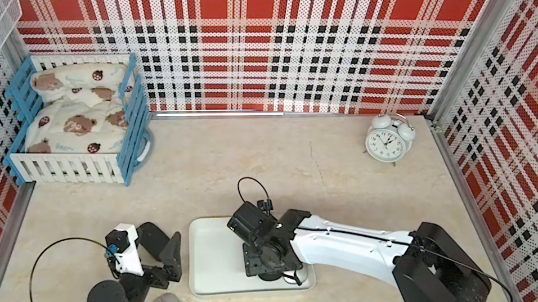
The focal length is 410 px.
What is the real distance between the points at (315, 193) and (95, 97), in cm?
65.6
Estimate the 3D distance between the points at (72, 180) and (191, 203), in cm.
31.9
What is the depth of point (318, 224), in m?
0.63
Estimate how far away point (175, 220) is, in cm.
101.5
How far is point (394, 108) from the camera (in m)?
1.25
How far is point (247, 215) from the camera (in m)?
0.73
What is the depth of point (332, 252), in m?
0.59
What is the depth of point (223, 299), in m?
0.89
